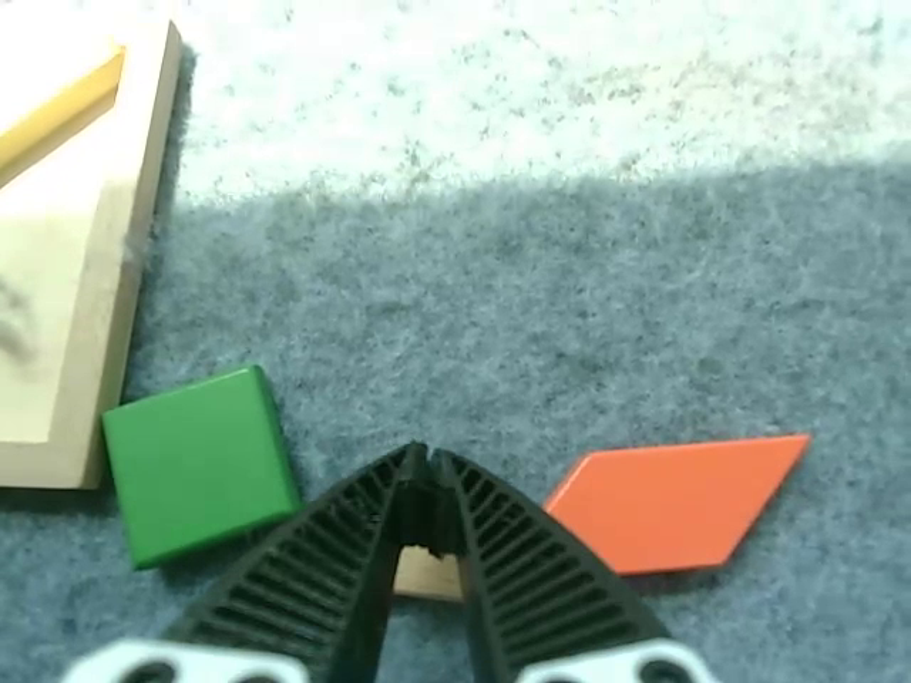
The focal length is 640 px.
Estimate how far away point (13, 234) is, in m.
0.16
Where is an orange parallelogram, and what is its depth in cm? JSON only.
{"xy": [676, 498], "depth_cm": 13.4}
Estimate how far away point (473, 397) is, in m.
0.15
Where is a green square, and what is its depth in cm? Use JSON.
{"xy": [201, 461], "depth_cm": 13.7}
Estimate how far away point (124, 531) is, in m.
0.14
